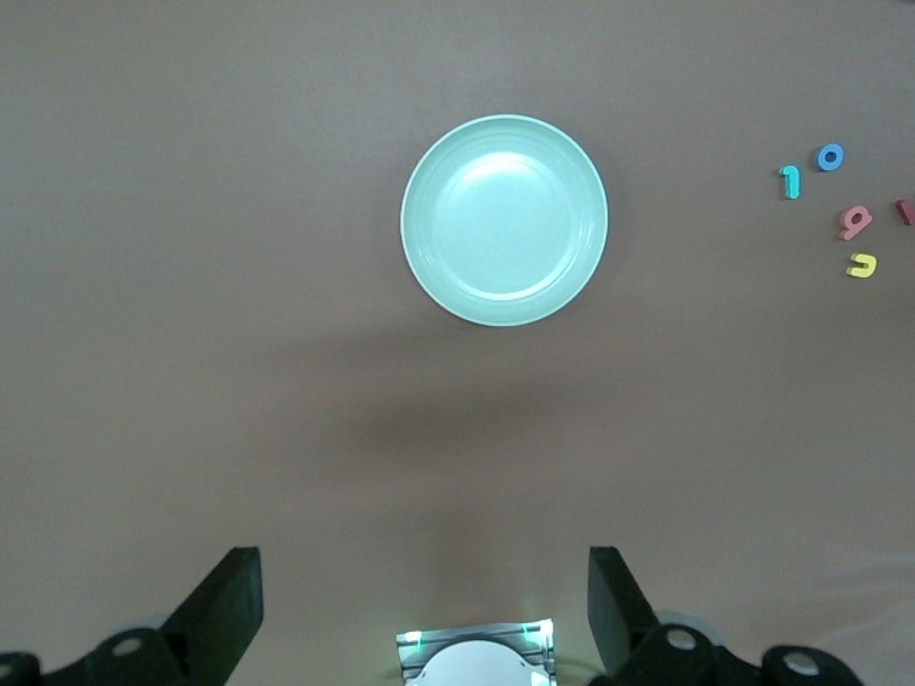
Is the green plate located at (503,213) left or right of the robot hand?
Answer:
It's right for the green plate located at (503,213).
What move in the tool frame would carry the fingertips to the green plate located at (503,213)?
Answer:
Go 2.0 in to the right, 6.3 in up and 15.5 in forward.
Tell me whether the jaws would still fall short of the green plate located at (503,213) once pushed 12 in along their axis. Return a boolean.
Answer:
True
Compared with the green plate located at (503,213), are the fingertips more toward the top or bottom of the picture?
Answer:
The fingertips are closer to the bottom edge than the green plate located at (503,213).
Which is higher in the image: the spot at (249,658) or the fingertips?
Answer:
The fingertips are higher in the image.
